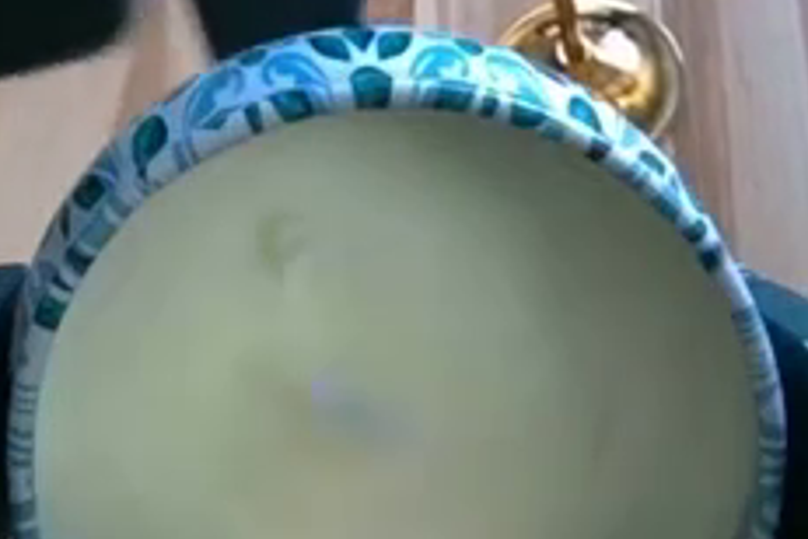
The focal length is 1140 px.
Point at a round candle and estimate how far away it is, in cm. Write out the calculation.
Pixel: (400, 397)
Edge pixels: (39, 432), (752, 422)
Size in the image = √((752 - 39)² + (432 - 422)²) = 713 px
Physical size ≈ 5.5 cm
Depth = focal length · physical size / size in the image = 1140 · 5.5 / 713 = 8.8 cm
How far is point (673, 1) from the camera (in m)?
0.397
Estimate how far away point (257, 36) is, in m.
0.136
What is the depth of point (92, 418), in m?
0.089
